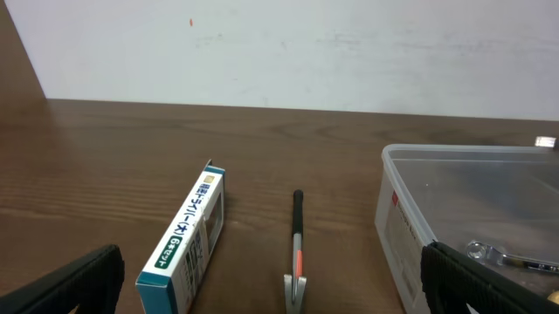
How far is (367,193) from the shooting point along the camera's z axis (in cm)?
38.7

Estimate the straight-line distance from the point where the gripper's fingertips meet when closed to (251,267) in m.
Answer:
0.21

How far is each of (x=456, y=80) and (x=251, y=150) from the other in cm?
43.3

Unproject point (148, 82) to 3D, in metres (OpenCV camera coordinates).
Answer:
(-0.284, -0.161, 0.604)

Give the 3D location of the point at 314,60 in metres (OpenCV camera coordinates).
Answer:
(0.063, -0.190, 0.555)

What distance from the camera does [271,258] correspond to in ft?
0.96

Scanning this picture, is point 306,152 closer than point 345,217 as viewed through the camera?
No

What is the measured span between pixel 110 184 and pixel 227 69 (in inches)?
12.33

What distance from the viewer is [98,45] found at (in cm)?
56.8

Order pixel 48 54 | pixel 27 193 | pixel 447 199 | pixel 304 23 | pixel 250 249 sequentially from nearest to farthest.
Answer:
pixel 250 249 < pixel 447 199 < pixel 27 193 < pixel 304 23 < pixel 48 54

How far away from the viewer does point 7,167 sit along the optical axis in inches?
16.35

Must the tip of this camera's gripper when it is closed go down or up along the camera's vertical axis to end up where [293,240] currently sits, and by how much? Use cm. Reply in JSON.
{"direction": "down", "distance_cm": 5.7}

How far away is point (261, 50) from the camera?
1.806ft

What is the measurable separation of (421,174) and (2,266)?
43.5cm

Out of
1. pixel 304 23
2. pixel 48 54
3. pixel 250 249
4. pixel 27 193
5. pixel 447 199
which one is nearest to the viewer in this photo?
pixel 250 249

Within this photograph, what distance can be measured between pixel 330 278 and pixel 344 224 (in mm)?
77

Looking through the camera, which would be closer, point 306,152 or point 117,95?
point 306,152

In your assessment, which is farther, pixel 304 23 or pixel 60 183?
pixel 304 23

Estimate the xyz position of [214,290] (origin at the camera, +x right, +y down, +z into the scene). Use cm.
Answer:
(-6.2, 12.4, 26.2)

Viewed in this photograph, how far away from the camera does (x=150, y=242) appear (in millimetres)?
307

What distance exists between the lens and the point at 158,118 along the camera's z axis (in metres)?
0.57

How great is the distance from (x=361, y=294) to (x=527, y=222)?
244mm

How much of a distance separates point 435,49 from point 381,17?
0.406ft

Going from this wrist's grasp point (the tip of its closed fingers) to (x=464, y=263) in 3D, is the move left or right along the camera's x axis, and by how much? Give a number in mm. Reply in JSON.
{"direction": "right", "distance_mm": 49}

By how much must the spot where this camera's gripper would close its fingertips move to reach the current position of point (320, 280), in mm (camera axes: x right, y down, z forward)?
(39, 85, 179)

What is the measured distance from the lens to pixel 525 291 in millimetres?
61

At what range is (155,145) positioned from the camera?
48.0cm
